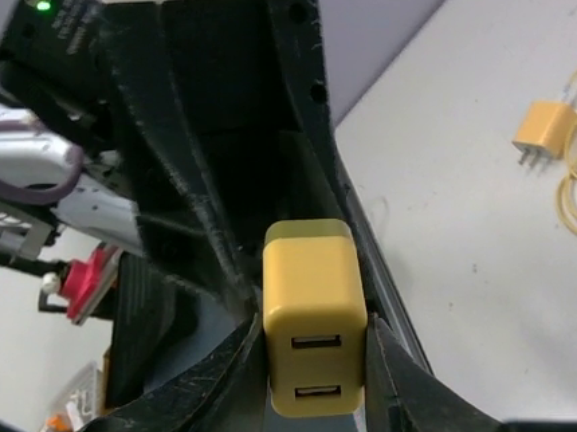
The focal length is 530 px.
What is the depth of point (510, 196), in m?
0.496
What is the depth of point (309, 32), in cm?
19.9
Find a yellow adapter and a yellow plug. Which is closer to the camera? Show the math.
Yellow adapter: pixel (314, 324), depth ~ 13.4 cm
Yellow plug: pixel (549, 120), depth ~ 46.2 cm
Comparison: 13.4 < 46.2
Closer: yellow adapter
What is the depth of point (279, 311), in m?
0.132
